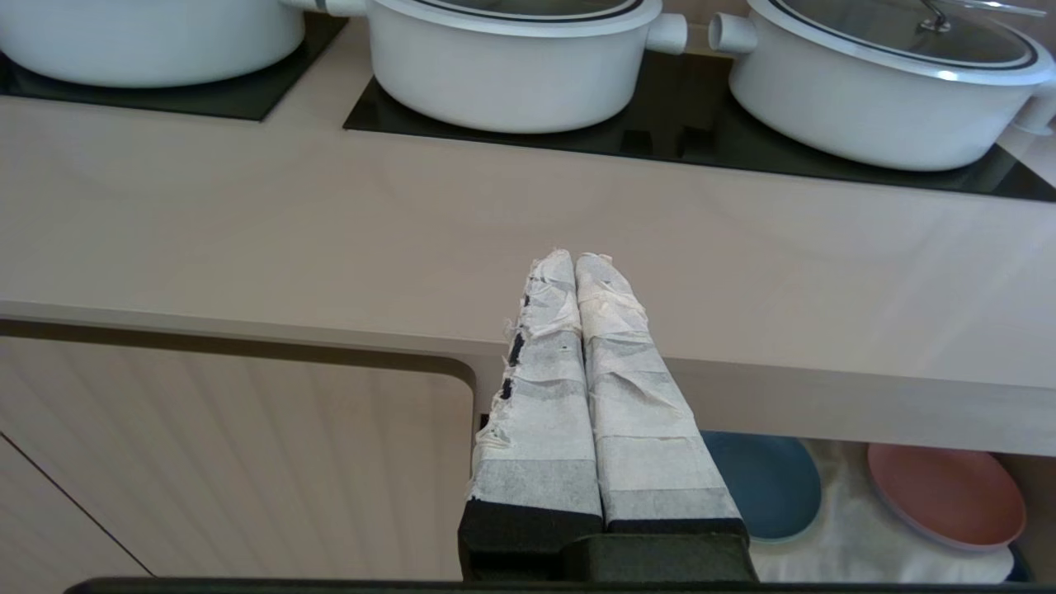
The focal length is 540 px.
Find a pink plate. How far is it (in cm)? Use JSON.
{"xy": [945, 495], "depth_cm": 77.8}
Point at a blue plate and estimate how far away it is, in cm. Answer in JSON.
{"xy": [767, 483], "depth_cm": 77.6}
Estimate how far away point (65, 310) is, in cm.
35.4
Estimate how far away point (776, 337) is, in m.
0.396
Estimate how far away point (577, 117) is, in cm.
57.1
